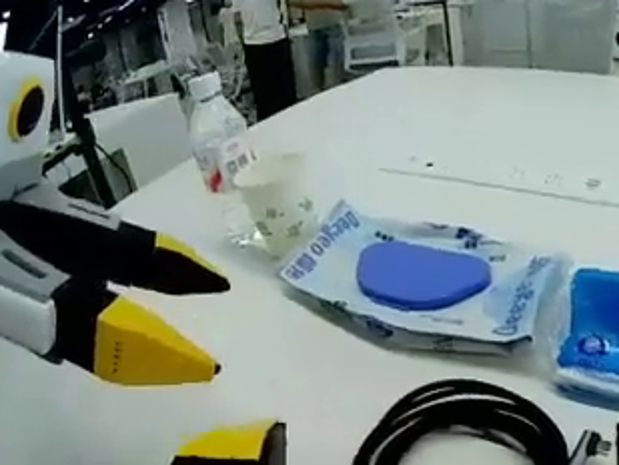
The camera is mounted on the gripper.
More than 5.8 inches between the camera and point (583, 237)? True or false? true
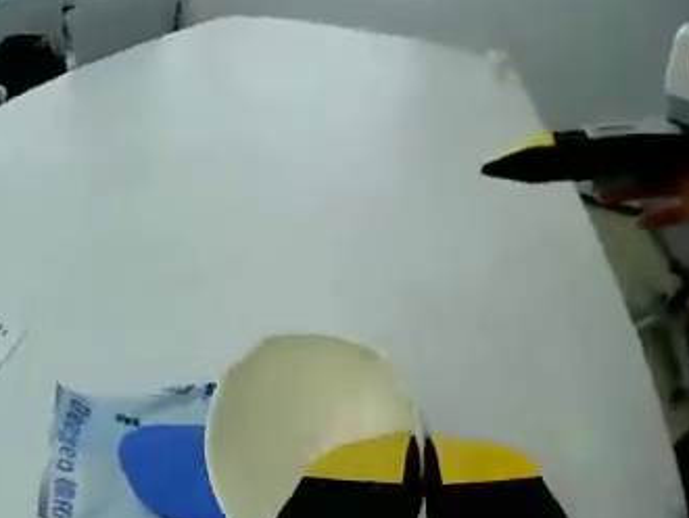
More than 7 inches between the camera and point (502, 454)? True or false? false
